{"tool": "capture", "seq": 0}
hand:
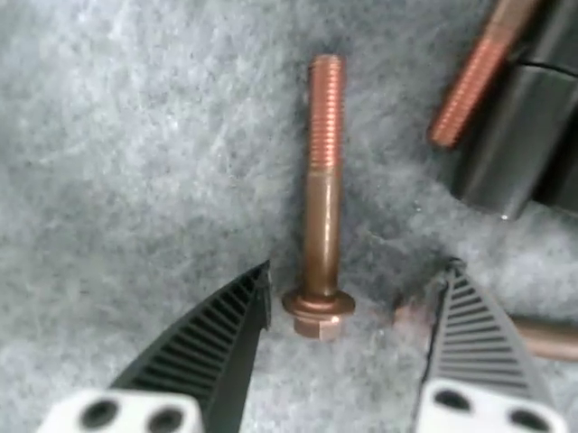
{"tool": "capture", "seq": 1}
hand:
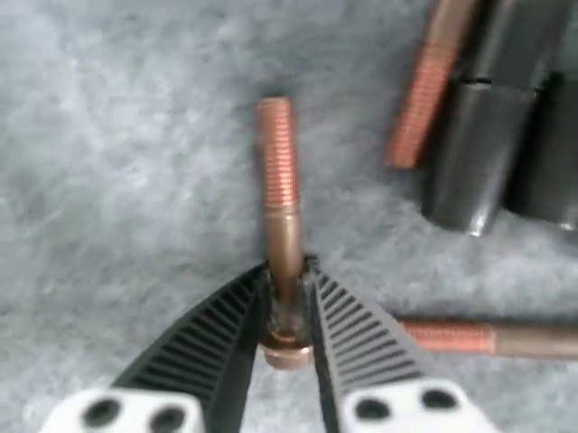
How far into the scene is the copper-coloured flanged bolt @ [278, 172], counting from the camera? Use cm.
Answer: 11.8 cm
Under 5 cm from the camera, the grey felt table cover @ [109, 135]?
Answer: no
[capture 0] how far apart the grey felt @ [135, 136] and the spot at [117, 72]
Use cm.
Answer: 1.7 cm
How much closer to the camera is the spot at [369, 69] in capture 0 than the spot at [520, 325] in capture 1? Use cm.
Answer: 2.7 cm
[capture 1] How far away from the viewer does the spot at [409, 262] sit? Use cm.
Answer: 12.9 cm
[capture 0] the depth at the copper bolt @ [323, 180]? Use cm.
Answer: 10.4 cm
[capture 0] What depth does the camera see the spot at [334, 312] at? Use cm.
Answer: 10.6 cm
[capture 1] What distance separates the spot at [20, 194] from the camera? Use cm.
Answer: 13.0 cm
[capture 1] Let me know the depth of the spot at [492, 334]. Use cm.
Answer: 13.0 cm
